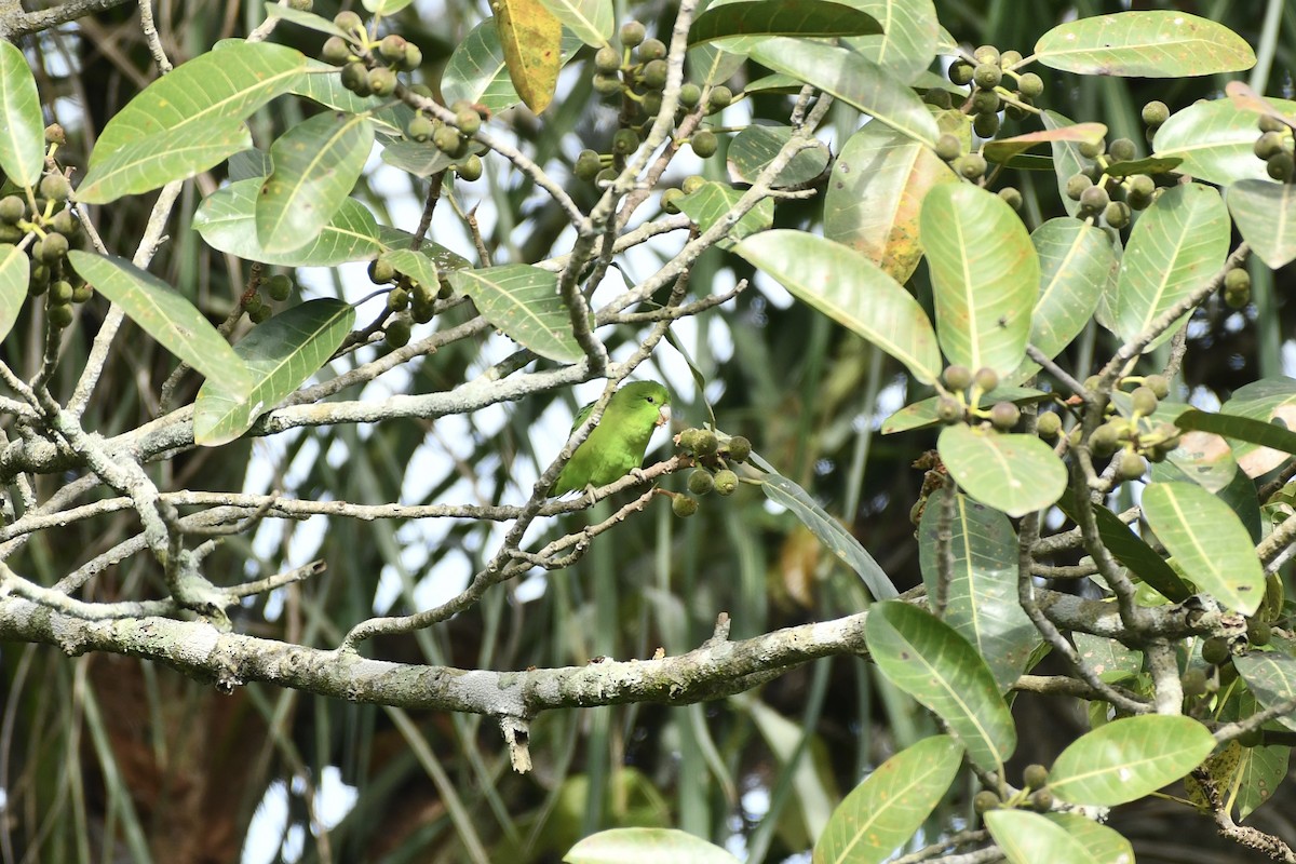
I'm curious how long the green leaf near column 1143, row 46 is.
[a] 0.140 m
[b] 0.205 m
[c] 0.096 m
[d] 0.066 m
a
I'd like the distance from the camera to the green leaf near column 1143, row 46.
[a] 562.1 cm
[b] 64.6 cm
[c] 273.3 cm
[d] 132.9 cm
d
